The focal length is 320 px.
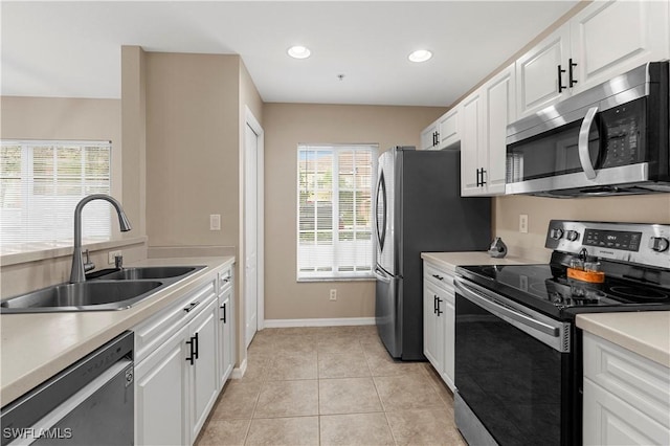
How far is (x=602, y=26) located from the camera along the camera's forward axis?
1378 millimetres

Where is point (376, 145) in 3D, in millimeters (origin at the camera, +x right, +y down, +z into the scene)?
(472, -890, 3625)

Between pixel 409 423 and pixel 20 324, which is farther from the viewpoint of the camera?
pixel 409 423

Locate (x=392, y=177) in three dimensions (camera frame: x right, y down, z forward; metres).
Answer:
(0.50, -0.40, 2.76)

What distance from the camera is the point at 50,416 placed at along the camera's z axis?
732 mm

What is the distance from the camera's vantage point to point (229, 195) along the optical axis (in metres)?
2.46

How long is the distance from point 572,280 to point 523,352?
0.50 metres

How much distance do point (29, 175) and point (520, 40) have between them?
4969 mm

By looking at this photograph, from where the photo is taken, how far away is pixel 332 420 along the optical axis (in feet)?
6.41

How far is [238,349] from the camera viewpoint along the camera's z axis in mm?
2473

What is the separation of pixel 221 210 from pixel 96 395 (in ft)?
5.55

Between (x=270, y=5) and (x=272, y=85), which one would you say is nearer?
(x=270, y=5)

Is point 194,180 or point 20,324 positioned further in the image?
point 194,180

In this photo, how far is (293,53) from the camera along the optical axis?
2428 mm

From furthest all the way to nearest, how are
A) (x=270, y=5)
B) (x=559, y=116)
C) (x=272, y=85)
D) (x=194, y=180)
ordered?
(x=272, y=85) → (x=194, y=180) → (x=270, y=5) → (x=559, y=116)

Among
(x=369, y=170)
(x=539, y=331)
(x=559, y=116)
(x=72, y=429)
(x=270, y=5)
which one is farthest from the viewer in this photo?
(x=369, y=170)

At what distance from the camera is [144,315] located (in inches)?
44.3

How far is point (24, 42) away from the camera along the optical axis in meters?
2.34

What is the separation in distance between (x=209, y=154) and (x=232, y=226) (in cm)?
58

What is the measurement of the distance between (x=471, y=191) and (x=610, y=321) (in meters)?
1.62

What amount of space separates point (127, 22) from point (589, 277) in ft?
9.86

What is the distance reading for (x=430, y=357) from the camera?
248 centimetres

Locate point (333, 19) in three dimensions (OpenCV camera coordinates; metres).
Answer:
(-0.01, -1.28, 2.00)
